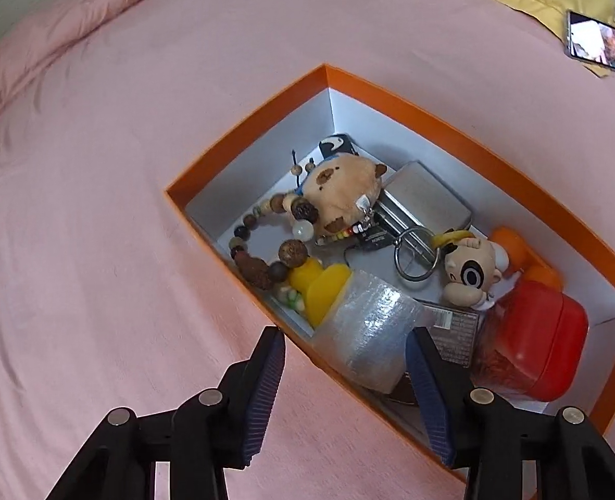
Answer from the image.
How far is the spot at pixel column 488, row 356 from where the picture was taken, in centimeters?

Estimated at 11.8 centimeters.

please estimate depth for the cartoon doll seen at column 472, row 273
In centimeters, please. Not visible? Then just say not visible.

That's 14.4 centimeters.

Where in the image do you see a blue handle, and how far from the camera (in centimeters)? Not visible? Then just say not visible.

not visible

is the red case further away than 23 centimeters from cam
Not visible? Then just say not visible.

no

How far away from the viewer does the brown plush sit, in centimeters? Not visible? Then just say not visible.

It's about 16.9 centimeters away.

